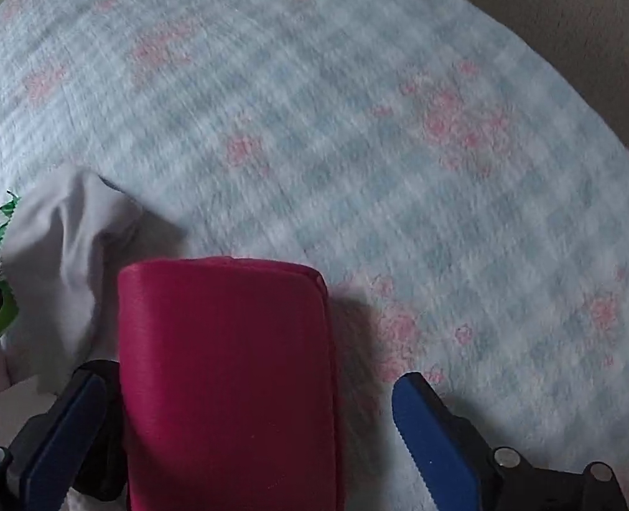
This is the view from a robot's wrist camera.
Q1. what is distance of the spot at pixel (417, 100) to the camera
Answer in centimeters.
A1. 15.3 centimeters

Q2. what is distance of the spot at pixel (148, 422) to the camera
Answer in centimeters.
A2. 8.8 centimeters

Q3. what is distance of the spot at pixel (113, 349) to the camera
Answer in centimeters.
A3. 16.0 centimeters

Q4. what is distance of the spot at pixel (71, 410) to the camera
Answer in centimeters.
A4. 7.7 centimeters

